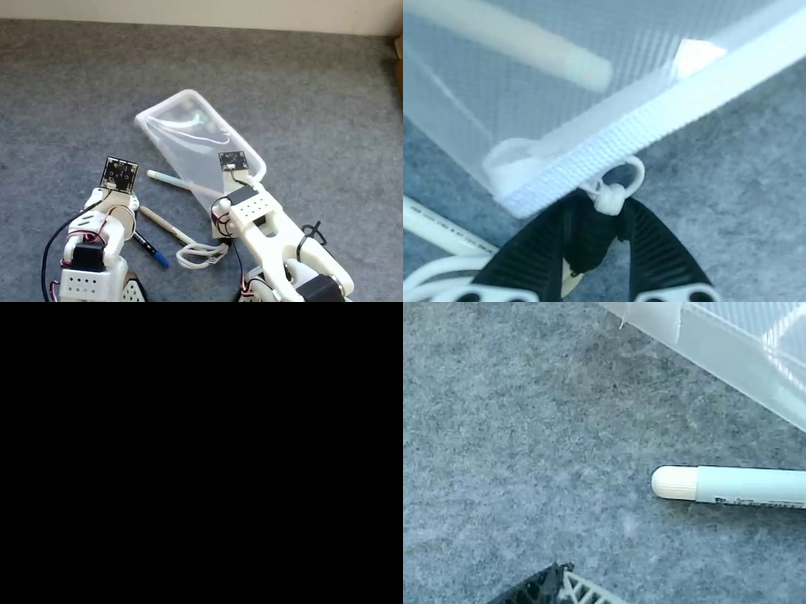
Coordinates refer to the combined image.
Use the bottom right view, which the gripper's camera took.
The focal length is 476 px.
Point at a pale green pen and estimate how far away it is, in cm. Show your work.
Location: (774, 489)
Edges: (780, 507), (782, 470)
Span in pixels = √((782 − 780)² + (507 − 470)²) = 37 px
Actual span ≈ 1.3 cm
Distance from the camera = focal length × actual span ÷ span in pixels = 476 × 1.3 ÷ 37 = 16.7 cm
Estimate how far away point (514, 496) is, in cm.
19.4
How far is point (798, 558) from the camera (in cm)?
16.5
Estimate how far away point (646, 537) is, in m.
0.177
